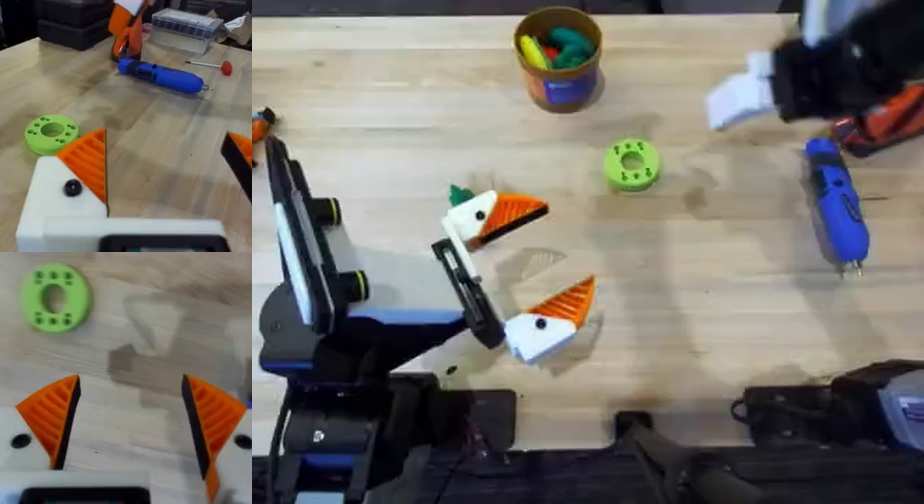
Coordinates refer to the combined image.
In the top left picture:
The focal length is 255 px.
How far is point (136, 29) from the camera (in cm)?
66.7
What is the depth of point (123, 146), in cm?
42.7
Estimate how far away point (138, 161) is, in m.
0.40
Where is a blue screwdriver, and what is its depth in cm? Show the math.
Location: (160, 75)
Opposite edges: (117, 66), (203, 86)
Size in pixels = sqrt((203 - 117)**2 + (86 - 66)**2) = 88 px
True size ~ 20.7 cm
Depth = focal length * true size / size in pixels = 255 * 20.7 / 88 = 60.0 cm
